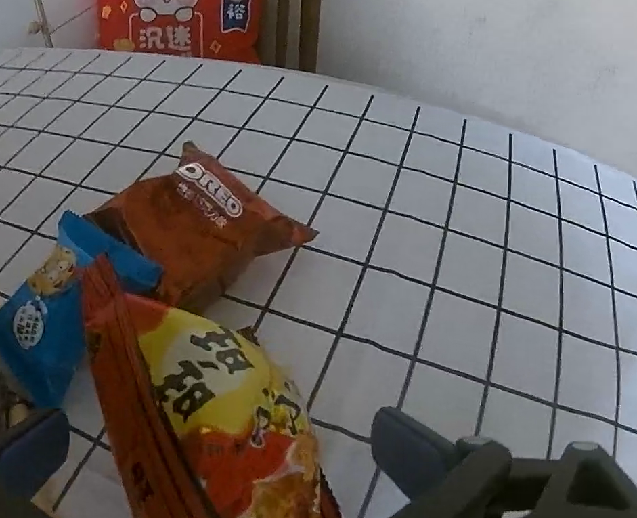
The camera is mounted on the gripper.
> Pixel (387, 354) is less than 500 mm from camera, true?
yep
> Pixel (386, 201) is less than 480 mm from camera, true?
yep
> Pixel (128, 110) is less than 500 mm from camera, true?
yep
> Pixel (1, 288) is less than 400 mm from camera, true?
yep
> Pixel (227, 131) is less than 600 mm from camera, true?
yep
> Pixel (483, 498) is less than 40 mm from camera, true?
nope
